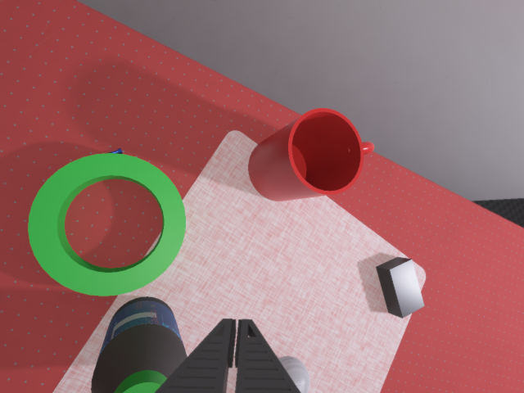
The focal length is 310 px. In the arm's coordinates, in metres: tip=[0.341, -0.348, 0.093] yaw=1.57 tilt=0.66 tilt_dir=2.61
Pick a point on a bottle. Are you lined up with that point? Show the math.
Bottle: at (138, 349)
Spot straight below the gripper: (184, 264)
Error right in the image ≈ -0.036 m
Error up in the image ≈ -0.032 m
Image right, in the arm's axes = (cos(yaw), sin(yaw)) = (cos(1.57), sin(1.57)) = (0.001, 1.000)
Image up, in the arm's axes = (-sin(yaw), cos(yaw)) = (-1.000, 0.001)
Move = error right × image right + error up × image up = -0.036 × (0.001, 1.000) + (-0.032) × (-1.000, 0.001) = (0.032, -0.036) m
Goal = tip + move = (0.341, -0.348) + (0.032, -0.036) = (0.373, -0.384) m
Length of the move = √(0.032² + (-0.036)²) = 0.048 m
Lined up (within 0.02 m)? 0.048 ≥ 0.02, so no
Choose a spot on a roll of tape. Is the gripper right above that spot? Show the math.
Roll of tape: at (56, 241)
Spot straight below the gripper: (184, 264)
Error right in the image ≈ -0.095 m
Error up in the image ≈ 0.024 m
Image right, in the arm's axes = (cos(yaw), sin(yaw)) = (cos(1.57), sin(1.57)) = (0.001, 1.000)
Image up, in the arm's axes = (-sin(yaw), cos(yaw)) = (-1.000, 0.001)
Move = error right × image right + error up × image up = -0.095 × (0.001, 1.000) + 0.024 × (-1.000, 0.001) = (-0.024, -0.095) m
Goal = tip + move = (0.341, -0.348) + (-0.024, -0.095) = (0.317, -0.443) m
Length of the move = √((-0.024)² + (-0.095)²) = 0.098 m
Lined up (within 0.02 m)? 0.098 ≥ 0.02, so no
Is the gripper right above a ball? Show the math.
Ball: at (296, 372)
Spot straight below the gripper: (184, 264)
Error right in the image ≈ 0.097 m
Error up in the image ≈ -0.094 m
Image right, in the arm's axes = (cos(yaw), sin(yaw)) = (cos(1.57), sin(1.57)) = (0.001, 1.000)
Image up, in the arm's axes = (-sin(yaw), cos(yaw)) = (-1.000, 0.001)
Move = error right × image right + error up × image up = 0.097 × (0.001, 1.000) + (-0.094) × (-1.000, 0.001) = (0.094, 0.097) m
Goal = tip + move = (0.341, -0.348) + (0.094, 0.097) = (0.435, -0.251) m
Length of the move = √(0.094² + 0.097²) = 0.135 m
Lined up (within 0.02 m)? 0.135 ≥ 0.02, so no
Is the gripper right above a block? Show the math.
Block: at (399, 286)
Spot straight below the gripper: (184, 264)
Error right in the image ≈ 0.231 m
Error up in the image ≈ -0.030 m
Image right, in the arm's axes = (cos(yaw), sin(yaw)) = (cos(1.57), sin(1.57)) = (0.001, 1.000)
Image up, in the arm's axes = (-sin(yaw), cos(yaw)) = (-1.000, 0.001)
Move = error right × image right + error up × image up = 0.231 × (0.001, 1.000) + (-0.030) × (-1.000, 0.001) = (0.030, 0.231) m
Goal = tip + move = (0.341, -0.348) + (0.030, 0.231) = (0.371, -0.117) m
Length of the move = √(0.030² + 0.231²) = 0.233 m
Lined up (within 0.02 m)? 0.233 ≥ 0.02, so no
